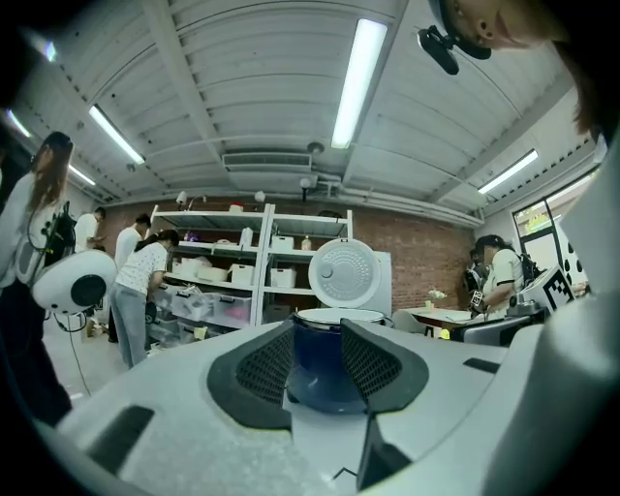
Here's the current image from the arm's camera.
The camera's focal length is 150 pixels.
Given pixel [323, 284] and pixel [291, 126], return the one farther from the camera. pixel [291, 126]
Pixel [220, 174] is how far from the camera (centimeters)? 225
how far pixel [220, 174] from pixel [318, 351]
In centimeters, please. 308
